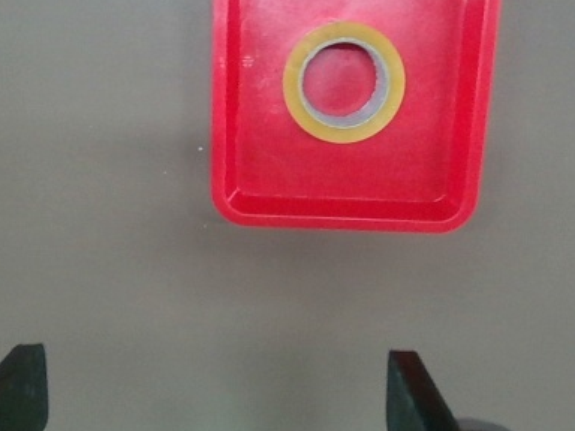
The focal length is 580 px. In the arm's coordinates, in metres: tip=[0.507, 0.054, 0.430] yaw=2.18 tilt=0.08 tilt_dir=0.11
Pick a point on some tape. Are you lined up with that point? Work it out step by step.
Tape: pixel (357, 126)
Spot straight below the gripper: (262, 129)
Offset right in the image ~ 0.089 m
Offset up in the image ~ 0.011 m
Image right, in the arm's axes = (cos(yaw), sin(yaw)) = (cos(2.18), sin(2.18)) = (-0.572, 0.820)
Image up, in the arm's axes = (-sin(yaw), cos(yaw)) = (-0.820, -0.572)
Move = offset right * image right + offset up * image up = 0.089 * (-0.572, 0.820) + 0.011 * (-0.820, -0.572) = (-0.060, 0.067) m
Goal = tip + move = (0.507, 0.054) + (-0.060, 0.067) = (0.447, 0.121) m
Length of the move = sqrt((-0.060)**2 + 0.067**2) = 0.090 m
Lined up (within 0.02 m)? 0.090 >= 0.02, so no
